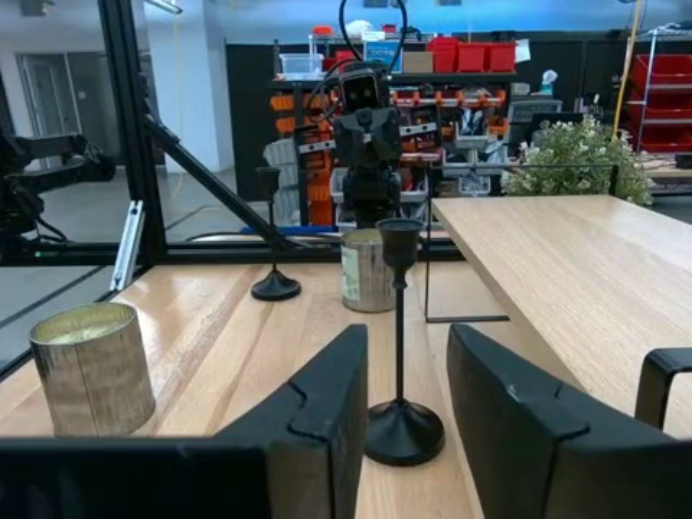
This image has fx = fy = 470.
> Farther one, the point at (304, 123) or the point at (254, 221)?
the point at (304, 123)
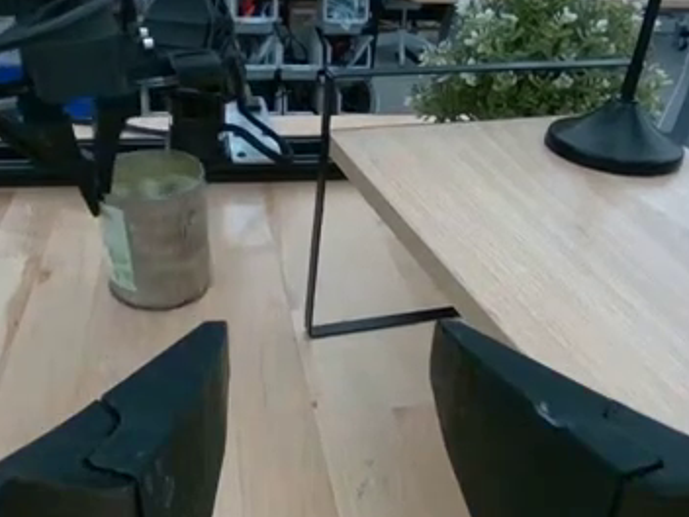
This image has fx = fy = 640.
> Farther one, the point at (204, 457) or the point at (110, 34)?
the point at (110, 34)
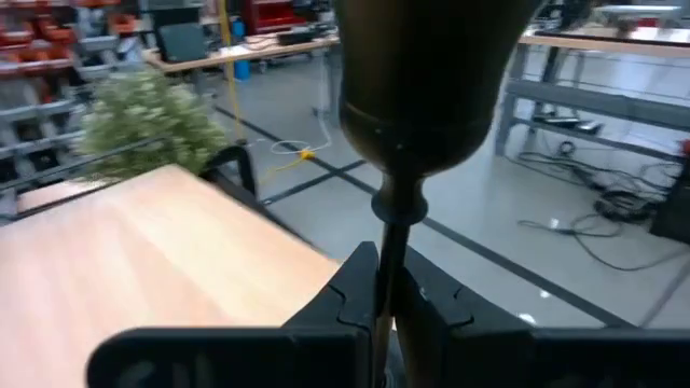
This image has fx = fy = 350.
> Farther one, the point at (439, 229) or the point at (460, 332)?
the point at (439, 229)
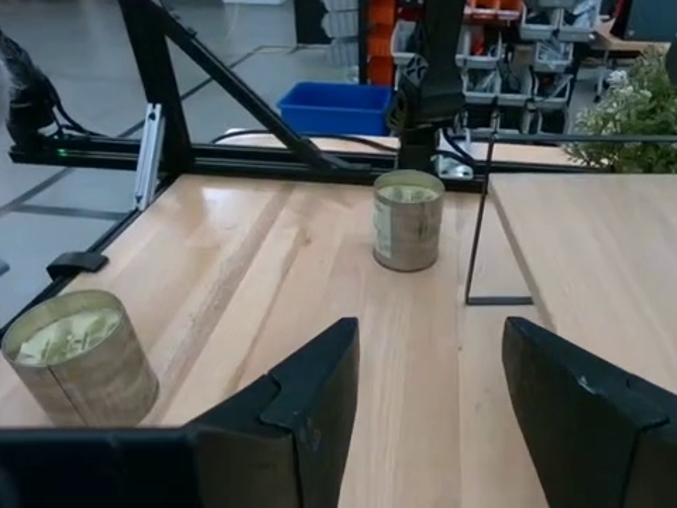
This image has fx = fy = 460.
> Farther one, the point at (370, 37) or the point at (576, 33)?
the point at (370, 37)
